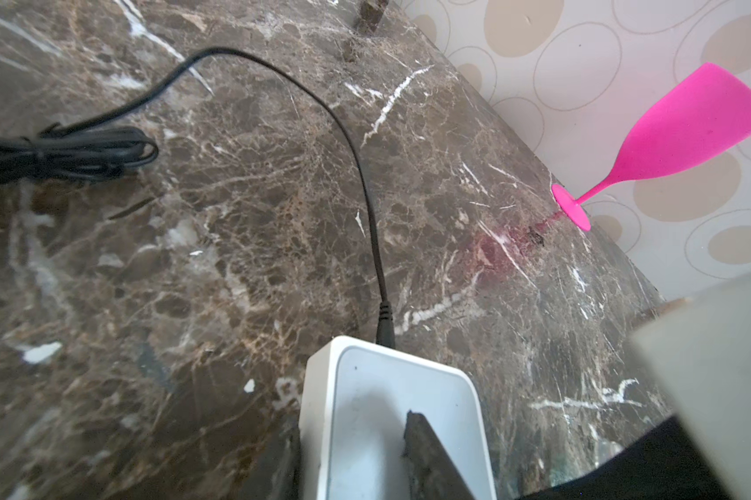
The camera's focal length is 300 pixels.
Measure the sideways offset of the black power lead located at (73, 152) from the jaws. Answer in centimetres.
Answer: left: 9.4 centimetres
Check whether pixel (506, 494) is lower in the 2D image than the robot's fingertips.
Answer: yes
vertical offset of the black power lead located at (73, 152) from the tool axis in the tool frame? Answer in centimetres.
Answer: up: 7.4 centimetres
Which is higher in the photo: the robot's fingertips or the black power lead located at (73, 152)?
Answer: the black power lead located at (73, 152)
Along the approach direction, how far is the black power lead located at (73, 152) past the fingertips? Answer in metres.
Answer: about 0.046 metres
